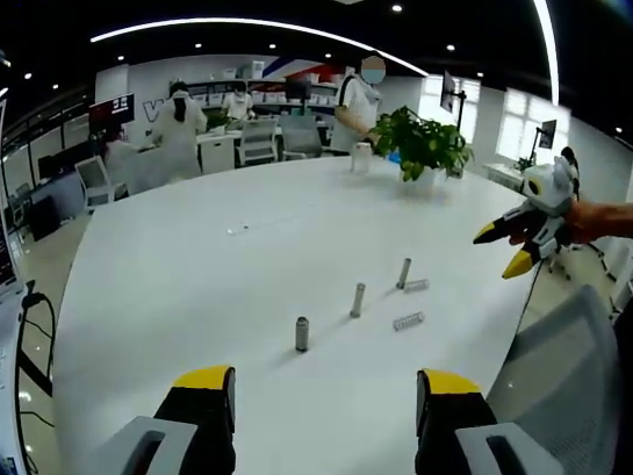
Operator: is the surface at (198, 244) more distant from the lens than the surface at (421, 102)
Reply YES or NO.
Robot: NO
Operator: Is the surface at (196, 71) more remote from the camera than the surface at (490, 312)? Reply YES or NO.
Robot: YES
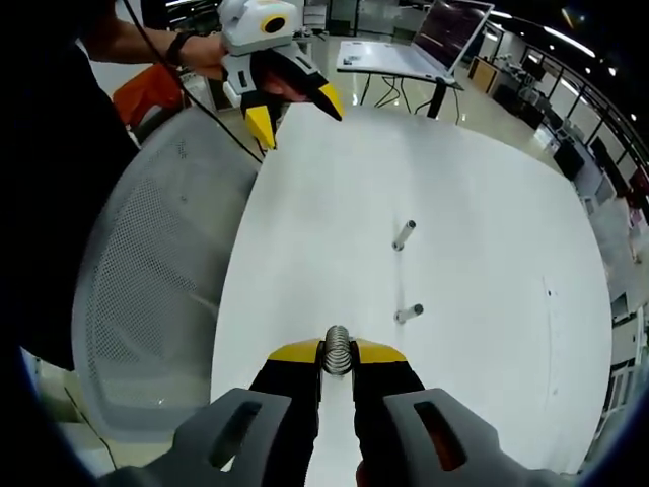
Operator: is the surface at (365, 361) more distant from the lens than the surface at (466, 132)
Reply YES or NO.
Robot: NO
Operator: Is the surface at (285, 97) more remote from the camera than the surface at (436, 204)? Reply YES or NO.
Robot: NO
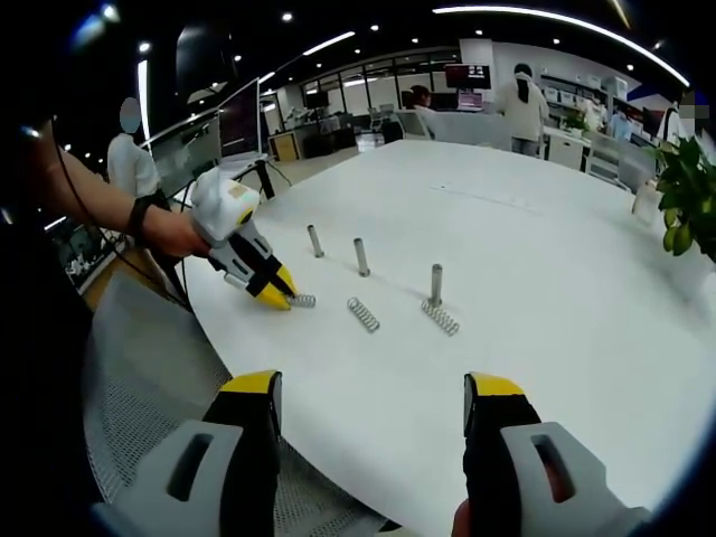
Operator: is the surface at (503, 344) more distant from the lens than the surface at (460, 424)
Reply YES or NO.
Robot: YES
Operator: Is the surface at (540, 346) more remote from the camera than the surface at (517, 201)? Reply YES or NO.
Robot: NO
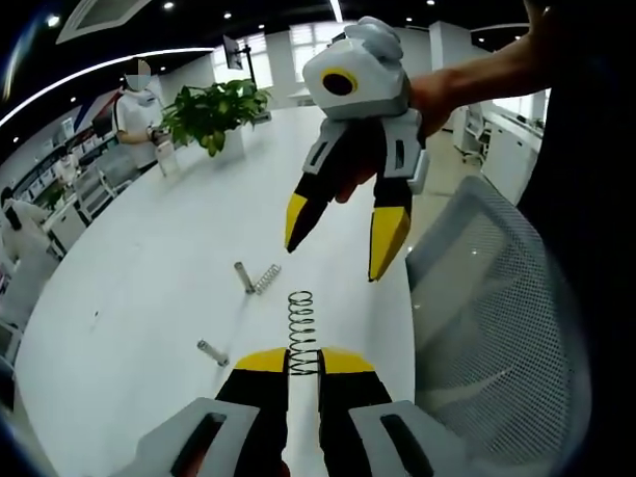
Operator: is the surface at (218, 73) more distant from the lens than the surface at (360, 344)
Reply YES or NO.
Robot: YES
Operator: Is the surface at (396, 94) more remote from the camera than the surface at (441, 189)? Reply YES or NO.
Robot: NO
